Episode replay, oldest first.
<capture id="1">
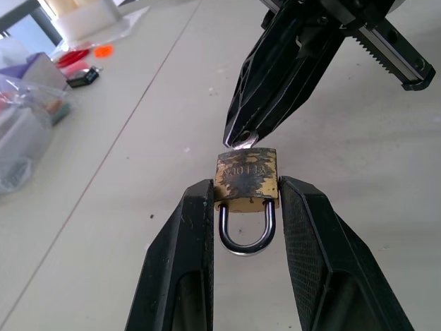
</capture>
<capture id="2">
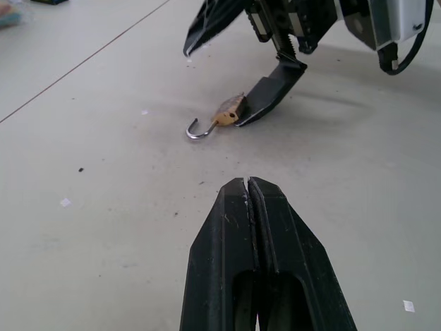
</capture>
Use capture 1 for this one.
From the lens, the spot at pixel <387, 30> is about 12 cm away.
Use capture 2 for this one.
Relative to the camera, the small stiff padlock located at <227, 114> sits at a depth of 21 cm.
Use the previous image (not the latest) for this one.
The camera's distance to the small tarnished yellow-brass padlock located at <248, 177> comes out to 10 cm.
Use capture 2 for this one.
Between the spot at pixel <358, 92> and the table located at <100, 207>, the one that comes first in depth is the table located at <100, 207>.
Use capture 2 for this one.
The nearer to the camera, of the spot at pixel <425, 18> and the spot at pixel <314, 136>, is the spot at pixel <425, 18>.
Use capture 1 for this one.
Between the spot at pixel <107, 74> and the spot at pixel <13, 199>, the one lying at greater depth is the spot at pixel <107, 74>.
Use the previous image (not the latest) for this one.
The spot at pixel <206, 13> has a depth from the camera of 48 cm.
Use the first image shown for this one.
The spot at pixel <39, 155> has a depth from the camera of 33 cm.
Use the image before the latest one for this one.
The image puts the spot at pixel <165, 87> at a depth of 35 cm.
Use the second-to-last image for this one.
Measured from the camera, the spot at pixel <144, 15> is 61 cm away.
